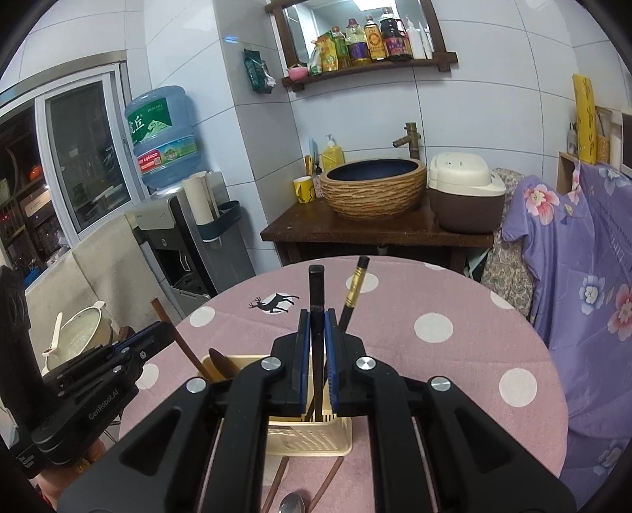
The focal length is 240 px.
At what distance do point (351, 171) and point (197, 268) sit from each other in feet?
2.334

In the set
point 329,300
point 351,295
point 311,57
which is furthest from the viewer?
point 311,57

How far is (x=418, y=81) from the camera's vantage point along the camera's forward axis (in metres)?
0.746

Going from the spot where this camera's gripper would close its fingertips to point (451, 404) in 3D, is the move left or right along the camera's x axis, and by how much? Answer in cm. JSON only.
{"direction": "right", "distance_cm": 4.0}

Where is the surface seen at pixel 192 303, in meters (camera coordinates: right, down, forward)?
(-0.556, 0.216, 0.970)

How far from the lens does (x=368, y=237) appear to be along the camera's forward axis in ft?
2.355

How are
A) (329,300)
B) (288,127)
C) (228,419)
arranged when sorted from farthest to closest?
1. (288,127)
2. (329,300)
3. (228,419)

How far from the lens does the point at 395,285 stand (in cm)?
48.8

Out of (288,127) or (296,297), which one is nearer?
(296,297)

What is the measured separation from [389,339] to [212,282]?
0.745m

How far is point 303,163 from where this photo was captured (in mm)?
1148

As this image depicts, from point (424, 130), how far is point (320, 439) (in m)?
1.075

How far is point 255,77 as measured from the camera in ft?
2.355

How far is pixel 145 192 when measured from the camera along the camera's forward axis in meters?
0.896

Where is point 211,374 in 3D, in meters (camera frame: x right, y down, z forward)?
(-0.109, 0.123, 0.212)

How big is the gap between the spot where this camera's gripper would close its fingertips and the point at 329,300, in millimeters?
369

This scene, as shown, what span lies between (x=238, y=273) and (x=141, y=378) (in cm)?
69.1

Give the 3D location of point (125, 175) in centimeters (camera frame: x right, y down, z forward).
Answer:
(-84.9, -35.2, 78.5)

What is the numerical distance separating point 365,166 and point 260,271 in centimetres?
66.6

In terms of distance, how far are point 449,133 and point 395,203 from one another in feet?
1.619

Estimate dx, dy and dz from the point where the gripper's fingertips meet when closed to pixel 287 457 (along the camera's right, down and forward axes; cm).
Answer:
(-3.9, 22.5, 10.3)

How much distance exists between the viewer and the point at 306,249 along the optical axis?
2.978 feet

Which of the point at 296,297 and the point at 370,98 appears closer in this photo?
the point at 296,297

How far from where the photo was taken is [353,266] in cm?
58.0

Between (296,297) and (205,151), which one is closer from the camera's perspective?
(296,297)

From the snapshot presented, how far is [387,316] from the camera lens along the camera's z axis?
421 mm

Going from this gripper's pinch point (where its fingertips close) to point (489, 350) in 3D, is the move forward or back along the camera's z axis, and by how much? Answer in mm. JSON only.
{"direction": "forward", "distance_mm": 165}
